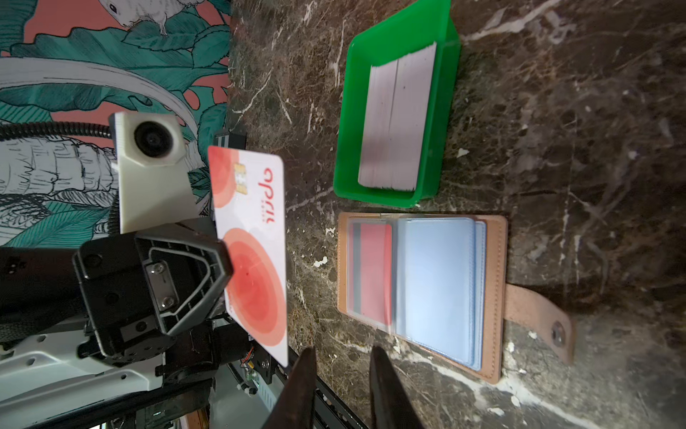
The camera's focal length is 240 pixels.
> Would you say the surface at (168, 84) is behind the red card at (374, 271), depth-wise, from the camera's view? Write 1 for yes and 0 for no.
1
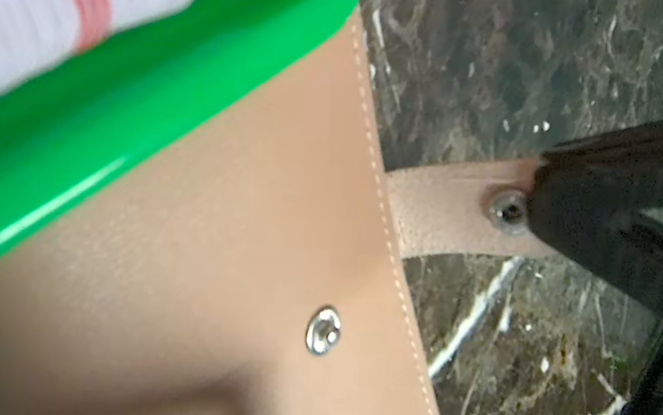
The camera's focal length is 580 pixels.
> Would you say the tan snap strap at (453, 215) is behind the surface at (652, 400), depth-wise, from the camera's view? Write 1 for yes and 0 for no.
0
